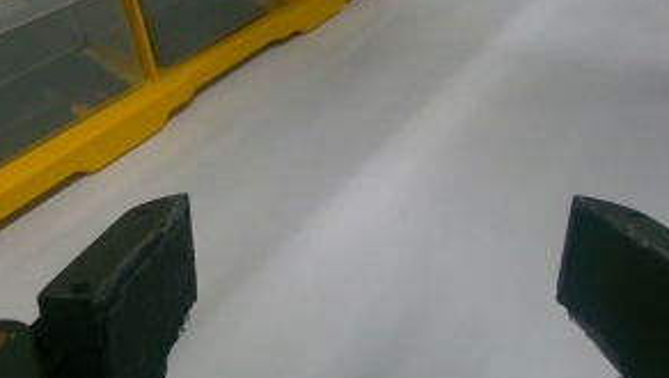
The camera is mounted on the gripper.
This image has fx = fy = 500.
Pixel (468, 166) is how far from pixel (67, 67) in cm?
That's roughly 22.8cm.
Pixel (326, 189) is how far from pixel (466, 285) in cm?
That's roughly 9.2cm.
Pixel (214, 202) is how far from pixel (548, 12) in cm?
That's roughly 33.1cm.
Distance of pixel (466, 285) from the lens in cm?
Estimated at 24.3cm.
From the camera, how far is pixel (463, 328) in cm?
I'd say 22.7cm.
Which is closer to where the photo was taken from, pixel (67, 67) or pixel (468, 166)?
Pixel (67, 67) is in front.
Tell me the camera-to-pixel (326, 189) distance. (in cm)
Somewhere near 28.3cm.
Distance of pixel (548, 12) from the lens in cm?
Around 42.4cm.
